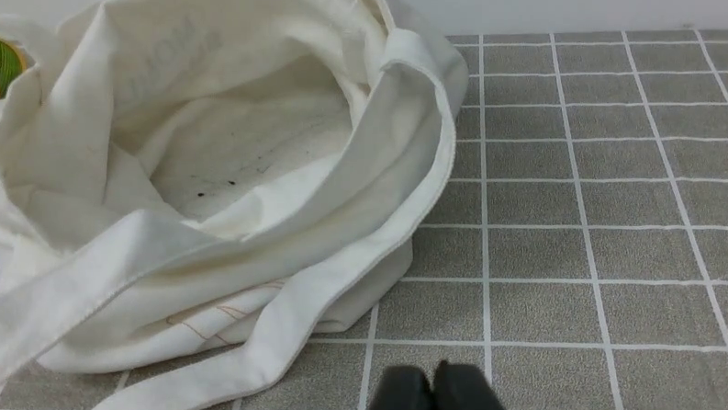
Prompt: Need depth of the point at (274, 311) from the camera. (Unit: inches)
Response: approximately 13.6 inches

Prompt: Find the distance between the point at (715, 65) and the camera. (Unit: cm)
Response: approximately 54.1 centimeters

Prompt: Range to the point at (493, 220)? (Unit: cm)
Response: approximately 41.9 centimeters

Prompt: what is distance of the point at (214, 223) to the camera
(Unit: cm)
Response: approximately 36.6 centimeters

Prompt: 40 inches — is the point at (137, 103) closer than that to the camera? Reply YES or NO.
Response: YES

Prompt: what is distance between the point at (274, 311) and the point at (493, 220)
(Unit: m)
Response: approximately 0.131 meters

